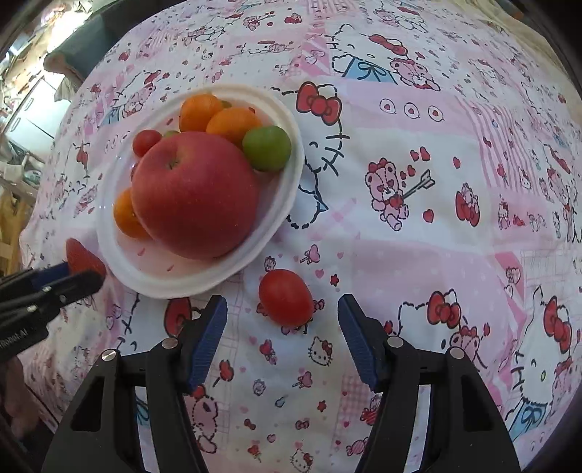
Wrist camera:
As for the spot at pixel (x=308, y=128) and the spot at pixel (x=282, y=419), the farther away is the spot at pixel (x=308, y=128).
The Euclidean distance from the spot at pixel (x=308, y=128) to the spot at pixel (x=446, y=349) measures 7.2in.
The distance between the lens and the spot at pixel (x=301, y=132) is 6.3in.
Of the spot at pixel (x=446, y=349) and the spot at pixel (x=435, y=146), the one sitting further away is the spot at pixel (x=435, y=146).
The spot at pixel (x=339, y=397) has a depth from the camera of 4.3in.
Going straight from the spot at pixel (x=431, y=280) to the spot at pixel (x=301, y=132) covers 5.5in.
